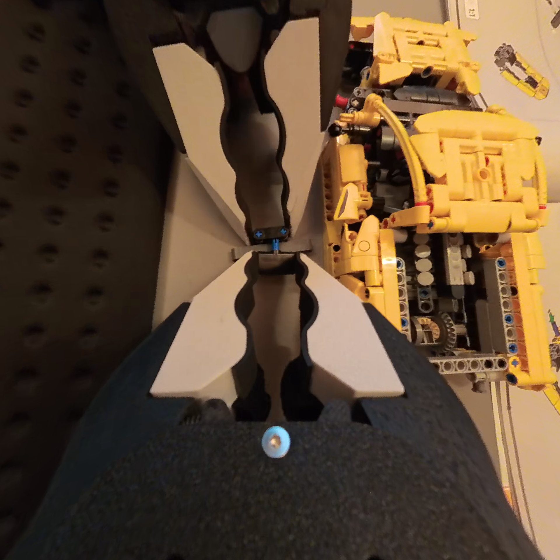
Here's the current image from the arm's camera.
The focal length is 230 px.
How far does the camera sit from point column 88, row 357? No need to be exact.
Roughly 13 cm.
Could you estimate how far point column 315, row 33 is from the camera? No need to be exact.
Roughly 10 cm.
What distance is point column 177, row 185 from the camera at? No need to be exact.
Roughly 16 cm.
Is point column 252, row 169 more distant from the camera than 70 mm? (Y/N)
Y.
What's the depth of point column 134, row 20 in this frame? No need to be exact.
Roughly 9 cm.
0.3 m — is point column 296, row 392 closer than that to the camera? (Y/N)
Y.
